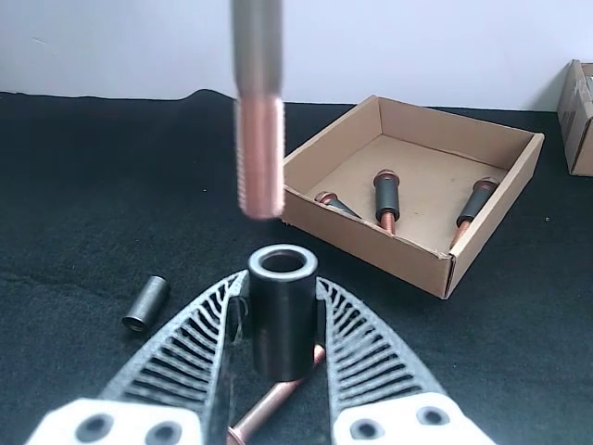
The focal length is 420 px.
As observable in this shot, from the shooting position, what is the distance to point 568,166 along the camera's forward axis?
34.9 centimetres

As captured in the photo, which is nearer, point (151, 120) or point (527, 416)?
point (527, 416)

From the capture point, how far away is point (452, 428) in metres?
0.074

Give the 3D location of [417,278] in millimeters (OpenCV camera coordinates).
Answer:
(81, 40, 275)

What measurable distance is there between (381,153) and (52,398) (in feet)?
1.064

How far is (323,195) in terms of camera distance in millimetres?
348

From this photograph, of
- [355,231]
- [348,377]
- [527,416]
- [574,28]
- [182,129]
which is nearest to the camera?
[348,377]

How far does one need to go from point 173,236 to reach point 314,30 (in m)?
0.262

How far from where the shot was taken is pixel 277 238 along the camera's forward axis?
0.342 meters

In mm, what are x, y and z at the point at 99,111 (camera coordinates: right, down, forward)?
(-285, -155, 619)

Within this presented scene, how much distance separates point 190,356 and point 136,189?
1.237ft

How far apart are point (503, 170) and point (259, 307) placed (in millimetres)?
309

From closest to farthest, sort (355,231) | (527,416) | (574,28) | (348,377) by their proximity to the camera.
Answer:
(348,377) < (527,416) < (355,231) < (574,28)

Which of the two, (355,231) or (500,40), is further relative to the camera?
(500,40)

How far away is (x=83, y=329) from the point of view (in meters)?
0.310

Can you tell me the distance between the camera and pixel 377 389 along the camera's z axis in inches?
3.44

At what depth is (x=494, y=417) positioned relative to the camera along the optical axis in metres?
0.219

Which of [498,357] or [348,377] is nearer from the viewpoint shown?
[348,377]

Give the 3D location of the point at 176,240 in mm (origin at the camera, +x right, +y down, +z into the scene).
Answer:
(-102, 20, 365)

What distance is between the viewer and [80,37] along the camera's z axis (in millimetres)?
549

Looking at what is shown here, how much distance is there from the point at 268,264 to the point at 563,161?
0.338 m

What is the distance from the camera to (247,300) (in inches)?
4.78

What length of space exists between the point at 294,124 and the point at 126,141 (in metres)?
0.214
